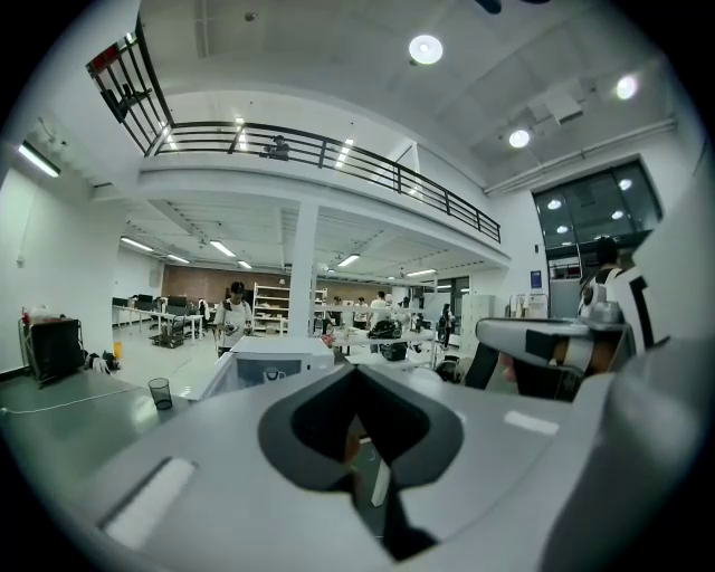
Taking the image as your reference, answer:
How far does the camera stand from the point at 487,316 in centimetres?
391.7

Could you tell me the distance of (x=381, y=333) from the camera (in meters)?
2.17

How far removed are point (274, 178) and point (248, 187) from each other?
0.974ft

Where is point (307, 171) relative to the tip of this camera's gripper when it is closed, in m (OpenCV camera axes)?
(-0.530, -1.338, 1.515)

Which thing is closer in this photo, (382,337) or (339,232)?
(382,337)

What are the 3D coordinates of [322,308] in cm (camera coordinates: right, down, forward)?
(-36.0, 24.4, 183.4)

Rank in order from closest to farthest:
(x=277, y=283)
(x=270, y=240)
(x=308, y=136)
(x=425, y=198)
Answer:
1. (x=308, y=136)
2. (x=425, y=198)
3. (x=270, y=240)
4. (x=277, y=283)

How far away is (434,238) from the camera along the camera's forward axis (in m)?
2.48

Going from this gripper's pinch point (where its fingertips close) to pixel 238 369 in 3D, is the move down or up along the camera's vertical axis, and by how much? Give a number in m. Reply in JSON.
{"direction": "down", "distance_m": 0.294}

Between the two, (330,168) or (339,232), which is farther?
(339,232)

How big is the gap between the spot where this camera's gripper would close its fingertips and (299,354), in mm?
629

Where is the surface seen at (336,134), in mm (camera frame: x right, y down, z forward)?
(-438, -3715, 3269)

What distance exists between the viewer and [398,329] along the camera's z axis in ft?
7.17

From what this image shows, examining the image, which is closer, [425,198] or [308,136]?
[308,136]

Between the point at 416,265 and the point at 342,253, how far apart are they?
2442 millimetres

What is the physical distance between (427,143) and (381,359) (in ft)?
14.67

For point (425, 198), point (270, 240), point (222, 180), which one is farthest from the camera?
point (270, 240)

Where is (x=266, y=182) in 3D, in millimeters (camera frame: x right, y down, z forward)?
(-962, -1138, 1543)

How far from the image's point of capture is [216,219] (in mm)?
2418

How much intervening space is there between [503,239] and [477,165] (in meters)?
2.24

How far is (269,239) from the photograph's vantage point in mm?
3531

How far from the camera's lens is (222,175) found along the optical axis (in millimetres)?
1356

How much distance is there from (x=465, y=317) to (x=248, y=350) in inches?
215.68

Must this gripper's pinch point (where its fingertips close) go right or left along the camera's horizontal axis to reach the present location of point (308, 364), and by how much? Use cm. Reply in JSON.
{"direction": "left", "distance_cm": 20.0}

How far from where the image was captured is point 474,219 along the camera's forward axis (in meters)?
3.41

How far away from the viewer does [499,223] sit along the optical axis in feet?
13.04

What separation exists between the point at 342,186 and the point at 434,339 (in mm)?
2485
